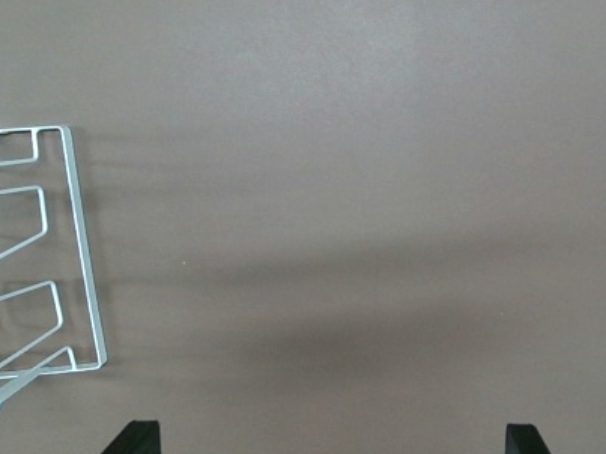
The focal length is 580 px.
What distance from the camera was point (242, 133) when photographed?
526mm

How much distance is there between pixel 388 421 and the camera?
1.832 feet

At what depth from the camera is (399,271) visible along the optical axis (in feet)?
1.75

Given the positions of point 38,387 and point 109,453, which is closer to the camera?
point 109,453

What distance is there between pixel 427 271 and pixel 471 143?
123 mm

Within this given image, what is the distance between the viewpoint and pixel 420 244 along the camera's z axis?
0.53 meters

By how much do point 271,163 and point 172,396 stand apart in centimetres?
24.3

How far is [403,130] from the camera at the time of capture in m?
0.51

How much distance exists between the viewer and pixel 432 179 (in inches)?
20.29

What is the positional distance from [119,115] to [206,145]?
3.18 inches

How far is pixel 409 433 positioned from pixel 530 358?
0.14 meters

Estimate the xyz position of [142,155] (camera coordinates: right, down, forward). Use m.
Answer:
(-0.142, -0.064, 0.539)

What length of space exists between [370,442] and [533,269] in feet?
0.75

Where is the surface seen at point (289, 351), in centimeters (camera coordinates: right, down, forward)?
(-1.2, 11.6, 55.6)

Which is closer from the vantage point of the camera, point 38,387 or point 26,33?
point 26,33

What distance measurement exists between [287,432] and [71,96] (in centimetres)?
36.7

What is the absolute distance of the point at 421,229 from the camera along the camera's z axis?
52.4cm

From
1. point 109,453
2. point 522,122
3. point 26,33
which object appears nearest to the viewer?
point 109,453

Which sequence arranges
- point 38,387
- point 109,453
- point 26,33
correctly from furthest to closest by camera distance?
point 38,387
point 26,33
point 109,453

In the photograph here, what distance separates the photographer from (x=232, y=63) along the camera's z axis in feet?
1.70

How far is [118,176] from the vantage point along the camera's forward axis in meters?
0.55

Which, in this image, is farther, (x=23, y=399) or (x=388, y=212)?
(x=23, y=399)

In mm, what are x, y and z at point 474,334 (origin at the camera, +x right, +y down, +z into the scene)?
(161, 101, 535)
